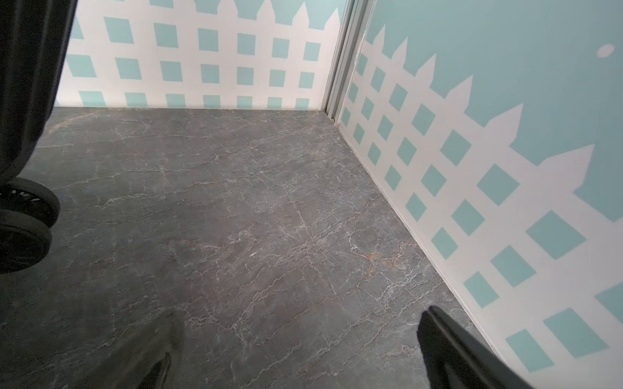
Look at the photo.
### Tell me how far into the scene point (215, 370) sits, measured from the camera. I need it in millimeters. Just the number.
180

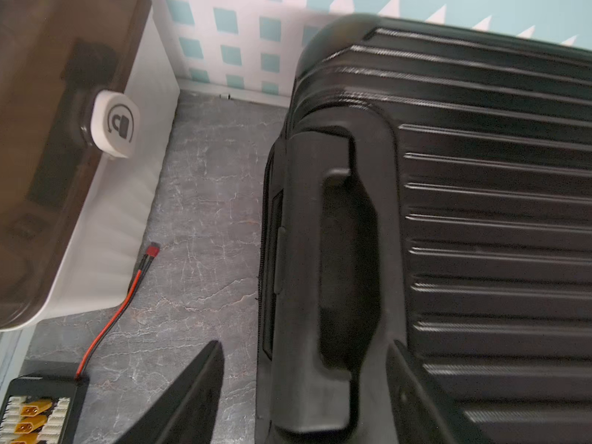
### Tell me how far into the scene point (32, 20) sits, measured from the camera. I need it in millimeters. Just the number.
160

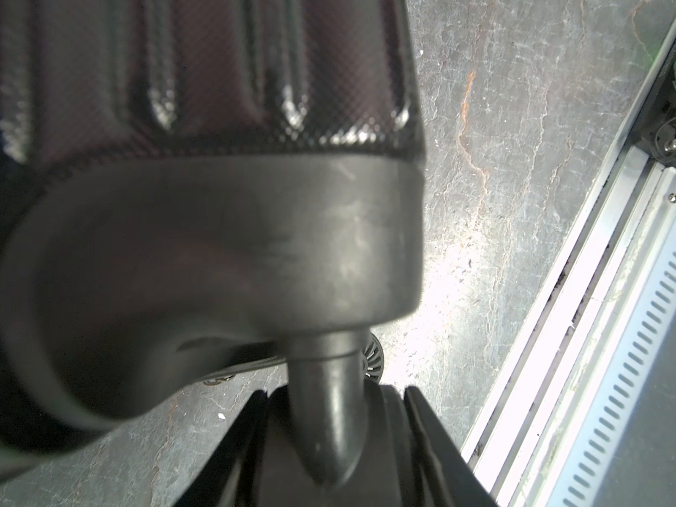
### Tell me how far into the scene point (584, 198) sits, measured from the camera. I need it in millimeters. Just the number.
299

